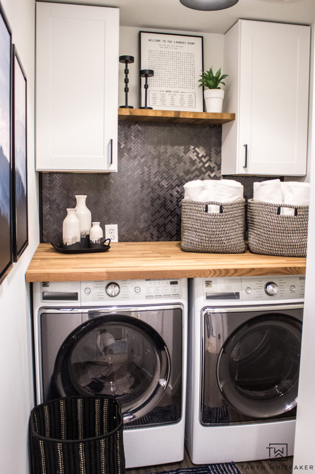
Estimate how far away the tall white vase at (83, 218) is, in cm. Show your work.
Edges: (80, 195), (87, 248)
Actual size ≈ 31.4 cm
Size in the image = √((87 - 80)² + (248 - 195)²) = 53 px
Focal length ≈ 390 px
Depth = focal length · actual size / size in the image = 390 · 31.4 / 53 = 231.1 cm
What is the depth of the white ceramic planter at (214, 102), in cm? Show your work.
Edges: (214, 89), (214, 112)
Actual size ≈ 15.2 cm
Size in the image = 112 - 89 = 23 px
Depth = focal length · actual size / size in the image = 390 · 15.2 / 23 = 257.7 cm
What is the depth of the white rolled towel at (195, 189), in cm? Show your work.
Edges: (184, 191), (207, 191)
Actual size ≈ 13.3 cm
Size in the image = 207 - 184 = 23 px
Depth = focal length · actual size / size in the image = 390 · 13.3 / 23 = 225.5 cm
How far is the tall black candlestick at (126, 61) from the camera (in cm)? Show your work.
Edges: (126, 55), (126, 108)
Actual size ≈ 33.5 cm
Size in the image = 108 - 55 = 53 px
Depth = focal length · actual size / size in the image = 390 · 33.5 / 53 = 246.5 cm
